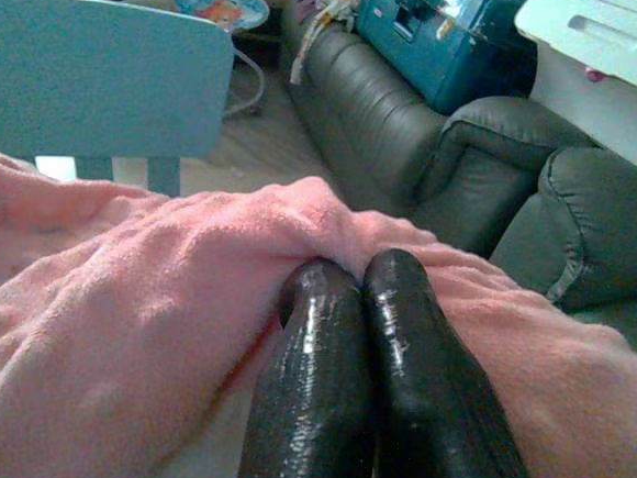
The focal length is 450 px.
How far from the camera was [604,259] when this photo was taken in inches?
24.73

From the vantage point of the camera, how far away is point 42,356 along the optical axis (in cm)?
8.5

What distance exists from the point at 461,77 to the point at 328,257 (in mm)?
972

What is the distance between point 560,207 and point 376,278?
2.283 ft

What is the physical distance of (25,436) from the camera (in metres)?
0.079

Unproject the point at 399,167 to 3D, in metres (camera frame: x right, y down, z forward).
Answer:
(0.185, -0.164, 1.026)

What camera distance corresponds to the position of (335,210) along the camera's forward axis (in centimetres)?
10.3

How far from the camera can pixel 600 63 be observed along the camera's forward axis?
68.1 cm

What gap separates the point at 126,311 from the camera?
9.2 cm

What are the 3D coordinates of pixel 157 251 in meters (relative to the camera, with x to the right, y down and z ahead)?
(-0.037, 0.003, 0.102)

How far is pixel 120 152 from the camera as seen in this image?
2.037 ft

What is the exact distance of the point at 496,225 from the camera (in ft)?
2.872

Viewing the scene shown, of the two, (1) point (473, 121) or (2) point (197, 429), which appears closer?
(2) point (197, 429)

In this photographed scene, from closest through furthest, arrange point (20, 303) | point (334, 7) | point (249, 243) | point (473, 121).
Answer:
1. point (249, 243)
2. point (20, 303)
3. point (473, 121)
4. point (334, 7)

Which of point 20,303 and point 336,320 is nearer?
point 336,320

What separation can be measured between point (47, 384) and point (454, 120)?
35.96 inches

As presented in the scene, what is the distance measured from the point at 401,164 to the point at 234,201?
932mm

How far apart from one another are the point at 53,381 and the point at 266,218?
0.172 feet

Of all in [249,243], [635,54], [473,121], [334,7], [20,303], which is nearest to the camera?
[249,243]

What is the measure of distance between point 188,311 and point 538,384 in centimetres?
7.0

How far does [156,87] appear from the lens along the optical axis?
1.945ft

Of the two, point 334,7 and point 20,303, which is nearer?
point 20,303

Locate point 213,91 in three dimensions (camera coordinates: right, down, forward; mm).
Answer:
(-148, -207, 626)
